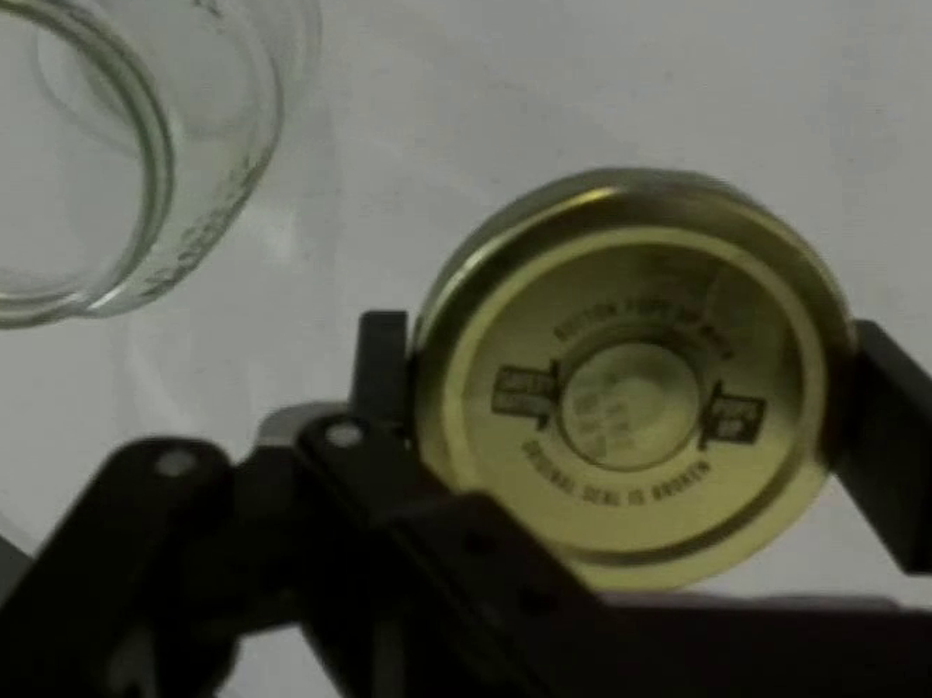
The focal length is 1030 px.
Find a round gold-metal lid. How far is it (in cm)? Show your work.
Location: (634, 388)
Edge pixels: (431, 354), (827, 406)
Apparent size = sqrt((827 - 431)**2 + (406 - 354)**2) = 399 px
Real size ~ 5.6 cm
Depth = focal length * real size / apparent size = 1030 * 5.6 / 399 = 14.5 cm
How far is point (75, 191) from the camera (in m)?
0.36
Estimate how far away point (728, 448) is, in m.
0.15
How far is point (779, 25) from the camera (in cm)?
34.2
